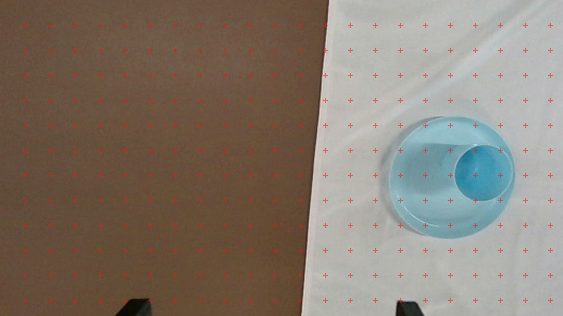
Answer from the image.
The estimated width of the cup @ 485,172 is 64 mm.
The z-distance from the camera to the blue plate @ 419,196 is 626 mm.
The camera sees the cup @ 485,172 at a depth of 581 mm.
